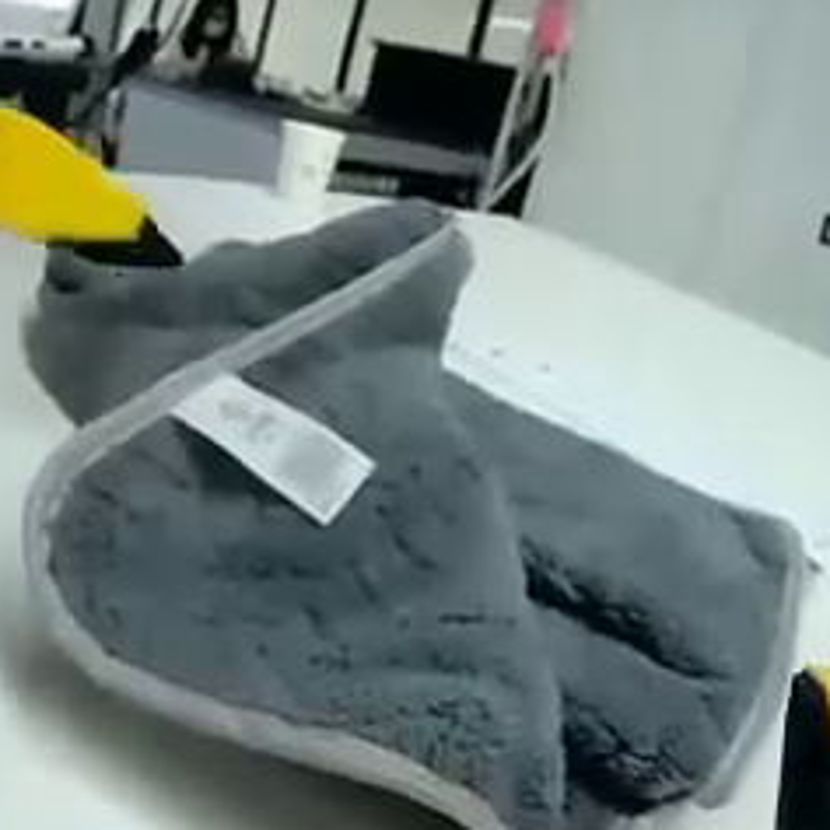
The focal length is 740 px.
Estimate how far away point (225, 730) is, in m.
0.126
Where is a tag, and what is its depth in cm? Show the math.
Location: (278, 443)
Edge pixels: (204, 387), (350, 495)
Apparent span = sqrt((350 - 204)**2 + (495 - 387)**2) = 182 px
Actual span ~ 5.1 cm
Depth = focal length * actual span / apparent span = 740 * 5.1 / 182 = 20.7 cm
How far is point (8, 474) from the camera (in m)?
0.222
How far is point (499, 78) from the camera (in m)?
3.284
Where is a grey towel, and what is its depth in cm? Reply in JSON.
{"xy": [534, 635], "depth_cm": 15.9}
